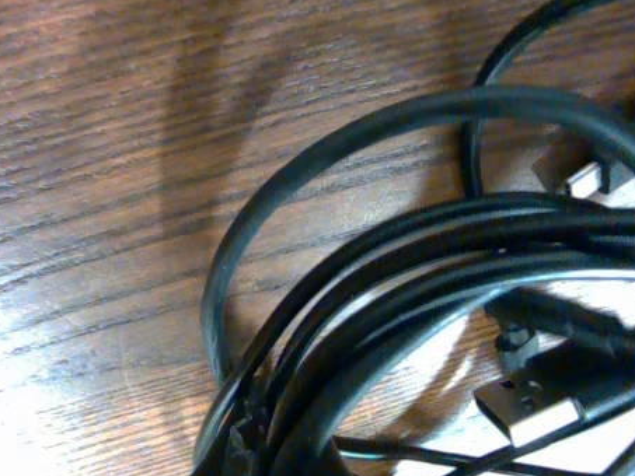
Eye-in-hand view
how much behind the spot at (302,455) is the spot at (607,374)
Answer:
0.027 meters
Estimate the distance from the camera to the spot at (418,167).
Answer:
0.089 meters
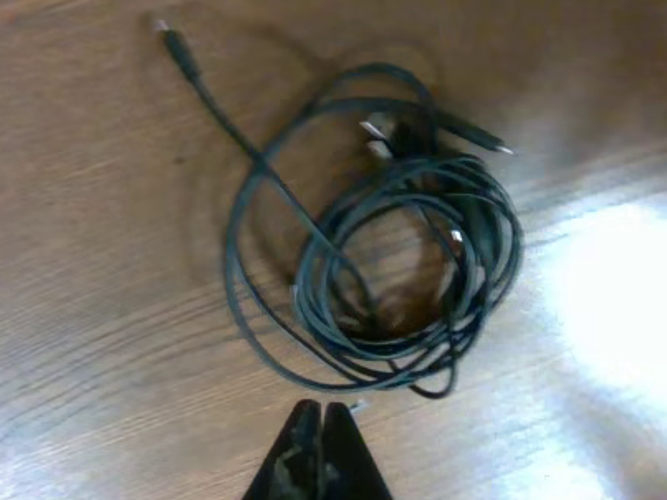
Estimate the distance from the camera to the spot at (313,106).
Answer:
0.233 meters
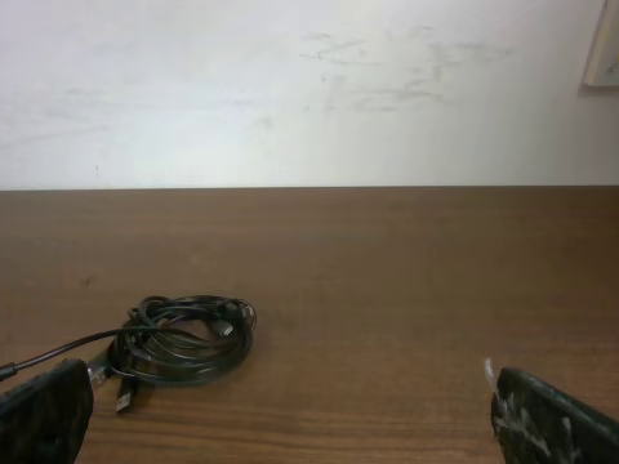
Estimate the distance from the camera to the spot at (597,205).
Answer:
0.558 meters
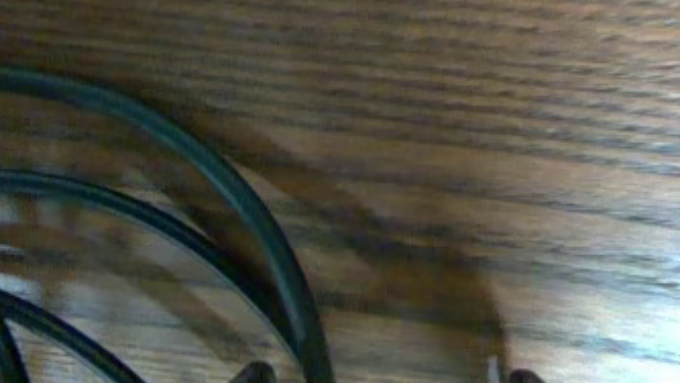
Estimate the distance from the camera to the spot at (106,7).
Answer:
0.100 meters
